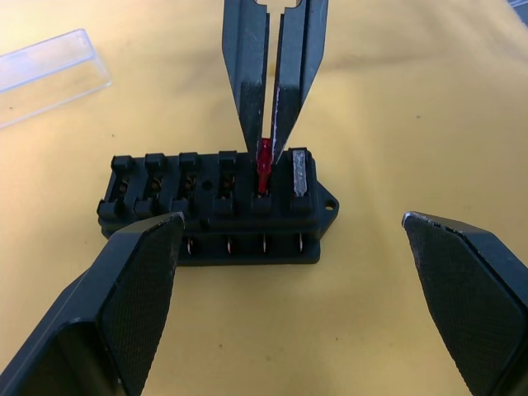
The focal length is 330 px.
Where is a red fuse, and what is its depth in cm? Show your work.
Pixel: (264, 162)
Edges: (262, 194), (266, 138)
Span in pixels = √((266 - 262)² + (194 - 138)²) = 56 px
Real span ≈ 2.2 cm
Distance from the camera = focal length · real span / span in pixels = 330 · 2.2 / 56 = 13.0 cm
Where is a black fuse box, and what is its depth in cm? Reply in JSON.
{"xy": [209, 206], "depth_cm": 12.9}
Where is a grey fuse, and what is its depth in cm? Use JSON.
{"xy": [300, 172], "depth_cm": 12.9}
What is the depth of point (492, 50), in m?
0.203
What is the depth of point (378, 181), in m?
0.158
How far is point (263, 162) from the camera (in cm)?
12.0
